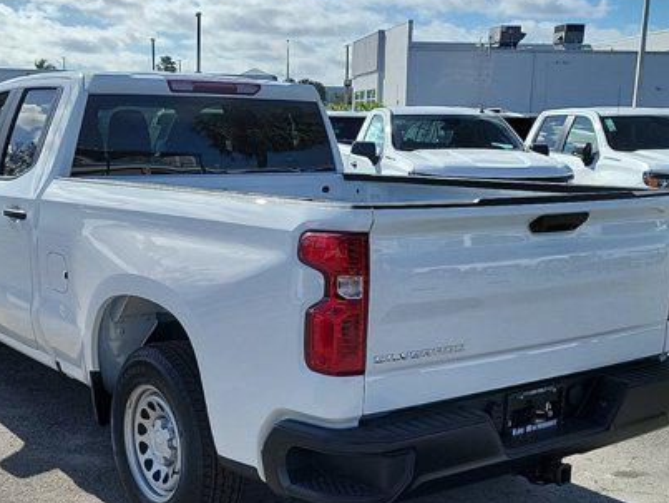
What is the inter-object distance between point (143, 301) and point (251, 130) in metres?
1.60

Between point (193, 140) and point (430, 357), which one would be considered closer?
point (430, 357)

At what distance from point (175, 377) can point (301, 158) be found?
2.16 meters

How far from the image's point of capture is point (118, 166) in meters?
4.72

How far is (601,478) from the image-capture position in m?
4.72

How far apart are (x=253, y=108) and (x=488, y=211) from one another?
7.81 feet

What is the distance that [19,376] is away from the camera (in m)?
6.18

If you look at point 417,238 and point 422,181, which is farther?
point 422,181

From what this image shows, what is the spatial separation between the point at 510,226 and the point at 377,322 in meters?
0.65

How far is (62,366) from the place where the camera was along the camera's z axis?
4.52 meters

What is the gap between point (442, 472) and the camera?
308 cm

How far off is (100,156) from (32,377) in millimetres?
2170

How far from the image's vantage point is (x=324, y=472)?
3052 millimetres

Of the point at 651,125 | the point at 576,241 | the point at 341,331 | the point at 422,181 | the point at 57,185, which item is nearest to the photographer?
the point at 341,331

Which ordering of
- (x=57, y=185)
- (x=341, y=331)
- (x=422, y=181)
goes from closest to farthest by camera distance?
(x=341, y=331), (x=57, y=185), (x=422, y=181)

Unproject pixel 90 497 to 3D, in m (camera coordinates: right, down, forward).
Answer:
(-1.15, 1.16, 4.23)

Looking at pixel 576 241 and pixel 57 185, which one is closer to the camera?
pixel 576 241

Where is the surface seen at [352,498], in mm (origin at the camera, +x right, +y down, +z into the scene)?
(59, 800, 2945)

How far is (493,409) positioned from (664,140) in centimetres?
878

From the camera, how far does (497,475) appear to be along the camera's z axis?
343 cm

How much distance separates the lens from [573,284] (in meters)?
3.53

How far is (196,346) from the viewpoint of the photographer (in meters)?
3.37

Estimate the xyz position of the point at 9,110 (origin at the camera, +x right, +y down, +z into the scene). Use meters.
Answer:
(-1.85, -0.80, 5.15)
